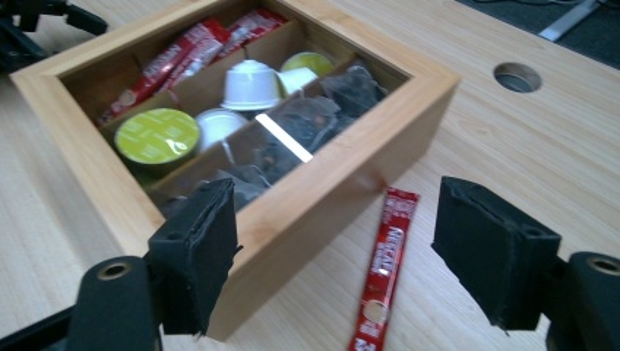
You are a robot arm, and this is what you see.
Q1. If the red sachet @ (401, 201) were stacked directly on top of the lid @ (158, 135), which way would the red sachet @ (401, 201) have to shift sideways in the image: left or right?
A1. left

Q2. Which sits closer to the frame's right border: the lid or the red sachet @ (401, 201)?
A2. the red sachet

